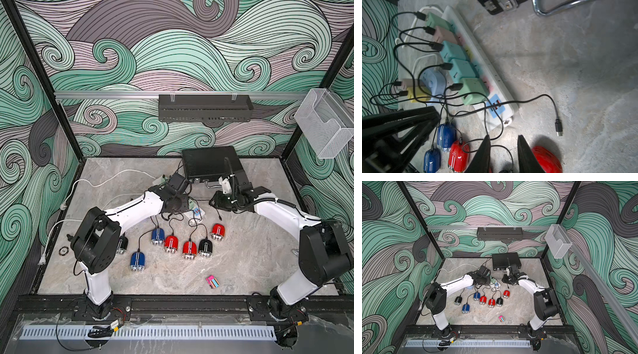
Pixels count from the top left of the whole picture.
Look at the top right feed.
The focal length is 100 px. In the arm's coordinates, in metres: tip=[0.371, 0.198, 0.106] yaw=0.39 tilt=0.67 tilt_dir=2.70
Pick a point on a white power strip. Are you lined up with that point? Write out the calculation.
White power strip: pixel (496, 72)
Going straight down, the gripper lands at: (528, 114)
Offset right in the picture ≈ -0.072 m
Offset up in the picture ≈ 0.080 m
Picture right, in the arm's axes = (cos(yaw), sin(yaw)) = (cos(0.39), sin(0.39)) = (0.925, 0.380)
Picture up, in the arm's axes = (-sin(yaw), cos(yaw)) = (-0.380, 0.925)
Move = offset right × picture right + offset up × picture up = -0.072 × (0.925, 0.380) + 0.080 × (-0.380, 0.925) = (-0.097, 0.047) m
Goal = tip + move = (0.371, 0.198) + (-0.097, 0.047) = (0.274, 0.245) m
Distance to move = √((-0.097)² + 0.047²) = 0.108 m
Lined up (within 0.02 m)? 0.108 ≥ 0.02, so no
